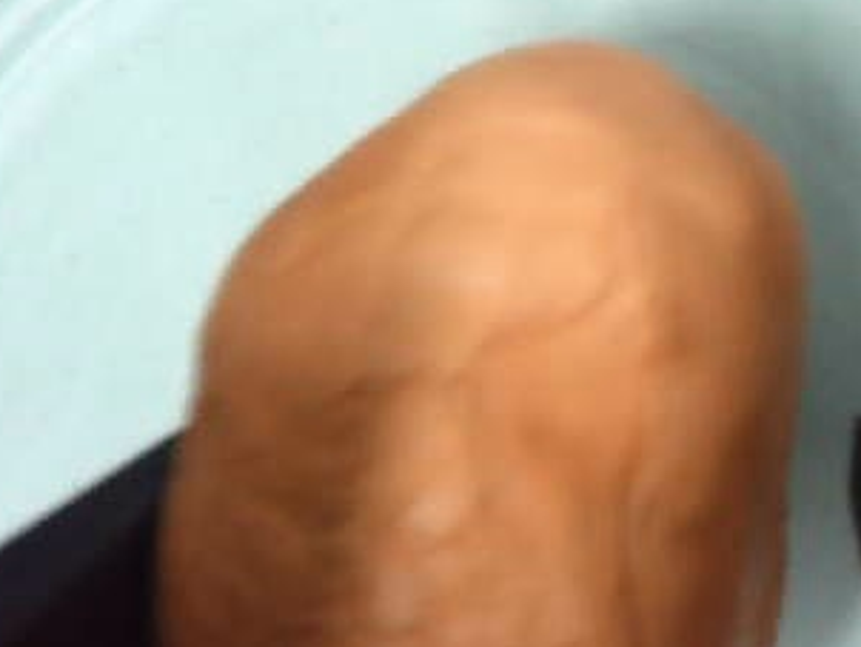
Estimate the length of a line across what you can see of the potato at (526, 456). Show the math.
True size ≈ 4.5 cm
Edge pixels: (187, 430), (786, 477)
Size in pixels = √((786 - 187)² + (477 - 430)²) = 601 px
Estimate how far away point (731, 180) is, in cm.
9.5
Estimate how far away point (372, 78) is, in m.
0.156
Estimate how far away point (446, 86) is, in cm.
9.9
